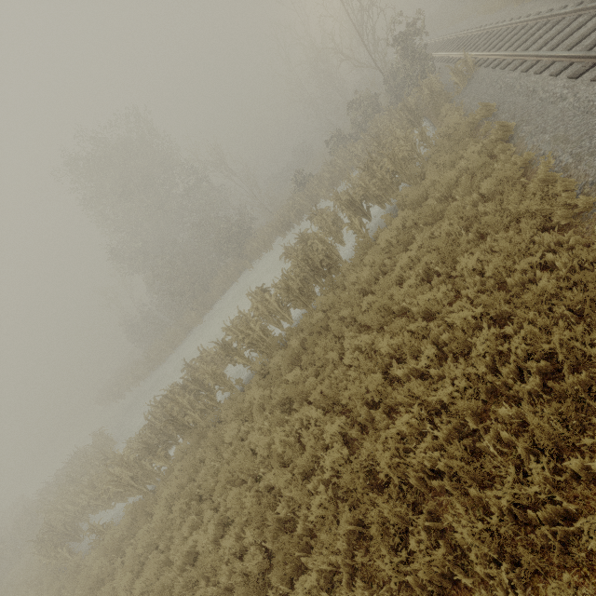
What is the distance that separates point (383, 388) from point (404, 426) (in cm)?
103

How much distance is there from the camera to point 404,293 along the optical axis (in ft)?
24.6

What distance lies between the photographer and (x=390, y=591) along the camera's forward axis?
4.01m

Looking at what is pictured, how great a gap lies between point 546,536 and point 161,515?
982 centimetres

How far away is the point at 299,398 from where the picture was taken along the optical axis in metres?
8.13

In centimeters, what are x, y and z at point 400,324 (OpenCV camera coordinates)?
(231, 59, 668)

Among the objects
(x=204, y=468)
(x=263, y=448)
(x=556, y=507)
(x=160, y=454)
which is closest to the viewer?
(x=556, y=507)

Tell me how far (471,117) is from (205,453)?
15.1 metres

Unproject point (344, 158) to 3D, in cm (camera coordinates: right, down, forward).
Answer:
(358, -1082, 2316)

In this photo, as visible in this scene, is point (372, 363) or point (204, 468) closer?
point (372, 363)

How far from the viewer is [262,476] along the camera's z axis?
7.54m

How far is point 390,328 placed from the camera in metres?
6.63

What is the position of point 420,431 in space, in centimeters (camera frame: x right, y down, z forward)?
(207, 226, 504)

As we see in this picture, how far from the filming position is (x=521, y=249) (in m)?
5.85

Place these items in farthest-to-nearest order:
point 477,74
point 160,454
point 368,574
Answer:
point 477,74, point 160,454, point 368,574

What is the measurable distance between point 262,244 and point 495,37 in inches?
751

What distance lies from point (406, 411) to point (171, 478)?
922 centimetres

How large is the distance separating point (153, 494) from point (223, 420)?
3.60 m

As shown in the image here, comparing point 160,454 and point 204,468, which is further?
point 160,454

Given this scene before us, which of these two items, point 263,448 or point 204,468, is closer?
point 263,448

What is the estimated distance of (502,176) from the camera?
23.9 feet
